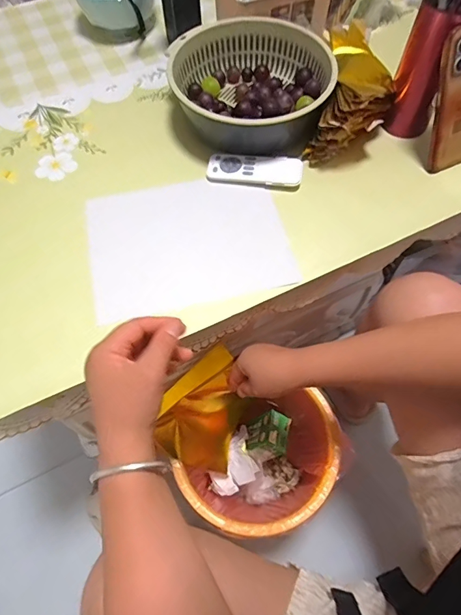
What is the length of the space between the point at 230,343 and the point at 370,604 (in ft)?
1.286

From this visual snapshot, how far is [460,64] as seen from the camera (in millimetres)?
469

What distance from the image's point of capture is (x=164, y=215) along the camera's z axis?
21.21 inches

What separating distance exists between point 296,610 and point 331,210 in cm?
45.1

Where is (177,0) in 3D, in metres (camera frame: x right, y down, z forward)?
(-0.082, -0.474, 0.628)

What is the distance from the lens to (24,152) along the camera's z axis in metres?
0.590

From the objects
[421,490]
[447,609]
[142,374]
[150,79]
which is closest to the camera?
[142,374]

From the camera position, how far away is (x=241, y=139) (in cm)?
55.3

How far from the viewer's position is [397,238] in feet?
1.718

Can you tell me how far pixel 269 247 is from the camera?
0.530 metres

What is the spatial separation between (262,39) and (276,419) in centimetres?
60.1

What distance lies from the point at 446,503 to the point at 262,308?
30.9 centimetres

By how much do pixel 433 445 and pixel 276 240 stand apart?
30.6 centimetres

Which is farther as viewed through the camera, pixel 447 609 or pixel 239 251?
pixel 239 251

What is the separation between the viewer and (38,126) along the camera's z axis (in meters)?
0.617

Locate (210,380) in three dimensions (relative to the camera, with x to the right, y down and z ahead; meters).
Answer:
(-0.029, 0.105, 0.588)

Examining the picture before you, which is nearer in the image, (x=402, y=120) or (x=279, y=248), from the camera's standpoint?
(x=279, y=248)

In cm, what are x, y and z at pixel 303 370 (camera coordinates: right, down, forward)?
(8.3, 7.1, 45.8)

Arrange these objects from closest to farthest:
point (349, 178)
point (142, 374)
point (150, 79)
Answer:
1. point (142, 374)
2. point (349, 178)
3. point (150, 79)

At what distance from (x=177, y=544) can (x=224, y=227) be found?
1.215 ft

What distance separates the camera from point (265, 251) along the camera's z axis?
1.744 ft

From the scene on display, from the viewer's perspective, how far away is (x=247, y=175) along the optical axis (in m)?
0.546

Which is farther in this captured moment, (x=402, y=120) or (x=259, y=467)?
(x=259, y=467)
